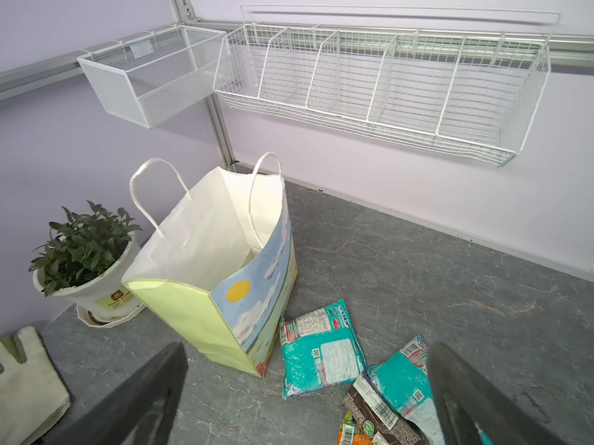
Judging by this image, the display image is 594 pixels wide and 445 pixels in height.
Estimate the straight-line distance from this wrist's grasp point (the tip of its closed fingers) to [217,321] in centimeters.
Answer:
24.5

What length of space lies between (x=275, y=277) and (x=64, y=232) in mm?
401

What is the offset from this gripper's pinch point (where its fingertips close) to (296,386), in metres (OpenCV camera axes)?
(-0.003, 0.203, 0.319)

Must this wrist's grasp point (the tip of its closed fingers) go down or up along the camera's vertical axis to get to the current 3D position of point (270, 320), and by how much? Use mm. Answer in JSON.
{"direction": "down", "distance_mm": 99}

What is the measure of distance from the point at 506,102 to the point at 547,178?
0.177m

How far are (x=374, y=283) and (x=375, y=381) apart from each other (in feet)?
0.609

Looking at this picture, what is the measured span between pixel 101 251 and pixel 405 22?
0.653 m

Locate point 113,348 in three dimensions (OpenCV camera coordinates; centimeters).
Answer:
(-36.2, 23.3, 51.6)

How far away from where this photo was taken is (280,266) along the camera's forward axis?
379mm

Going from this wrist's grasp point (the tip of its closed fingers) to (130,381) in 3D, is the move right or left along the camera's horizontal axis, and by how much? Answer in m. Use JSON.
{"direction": "left", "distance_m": 0.054}

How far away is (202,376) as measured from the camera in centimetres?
46.7

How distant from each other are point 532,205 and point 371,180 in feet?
1.138

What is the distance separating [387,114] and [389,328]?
1.381ft

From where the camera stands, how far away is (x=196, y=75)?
1.799 ft

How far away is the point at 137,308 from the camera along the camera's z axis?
0.548 metres

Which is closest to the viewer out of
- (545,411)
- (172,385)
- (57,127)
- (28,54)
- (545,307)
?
(172,385)

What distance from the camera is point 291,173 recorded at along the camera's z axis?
820mm

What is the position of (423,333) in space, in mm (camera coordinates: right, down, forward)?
(243, 198, 475)

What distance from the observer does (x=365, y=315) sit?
1.672 ft

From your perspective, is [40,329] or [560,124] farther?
[40,329]

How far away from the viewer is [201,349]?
42.9cm

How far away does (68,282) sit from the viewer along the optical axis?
442mm

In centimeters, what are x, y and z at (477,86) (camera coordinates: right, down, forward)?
(32.3, -22.7, 42.7)

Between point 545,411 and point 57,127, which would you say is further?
point 57,127

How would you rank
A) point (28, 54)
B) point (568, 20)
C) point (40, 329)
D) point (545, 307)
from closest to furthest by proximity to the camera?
point (568, 20), point (28, 54), point (545, 307), point (40, 329)

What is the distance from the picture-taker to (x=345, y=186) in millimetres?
739

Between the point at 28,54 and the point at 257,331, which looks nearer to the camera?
the point at 257,331
